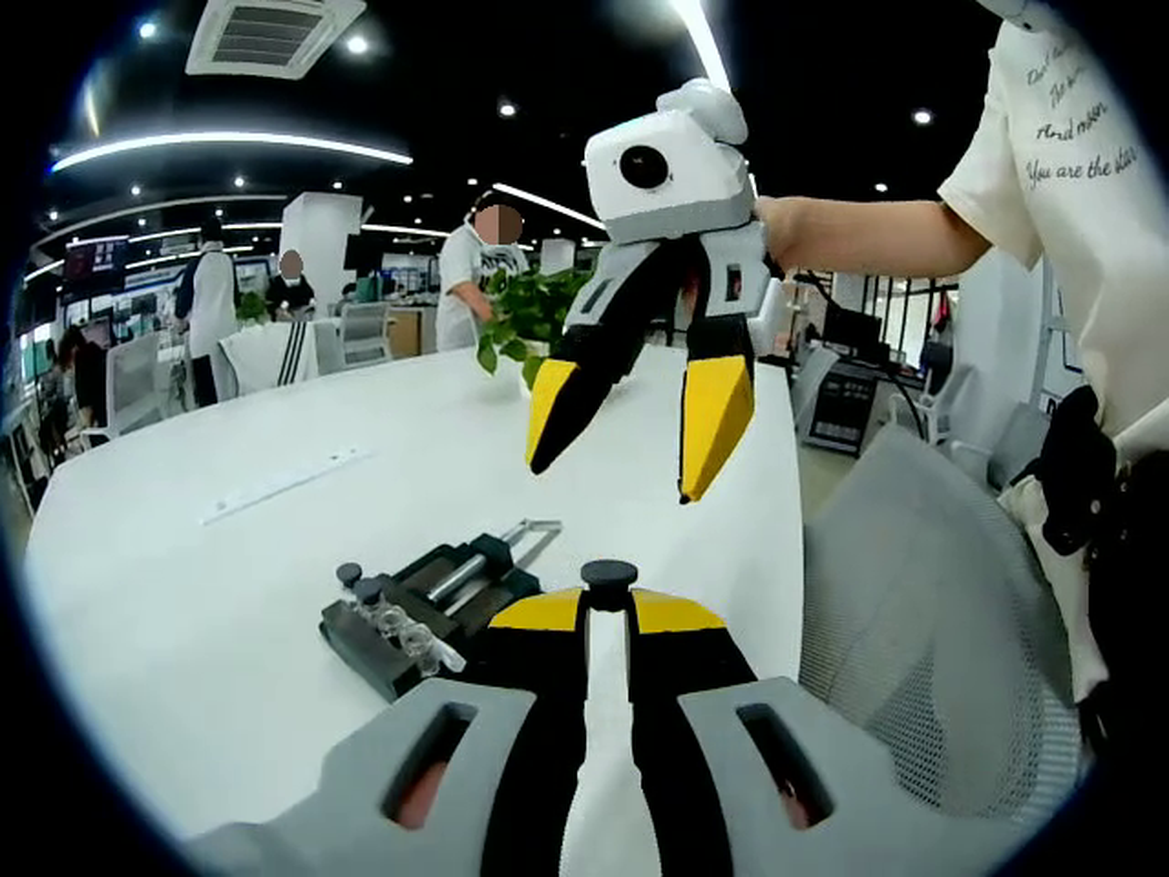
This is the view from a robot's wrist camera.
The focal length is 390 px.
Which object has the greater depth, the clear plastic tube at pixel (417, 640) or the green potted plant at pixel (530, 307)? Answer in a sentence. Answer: When the clear plastic tube at pixel (417, 640) and the green potted plant at pixel (530, 307) are compared by camera distance, the farther is the green potted plant.
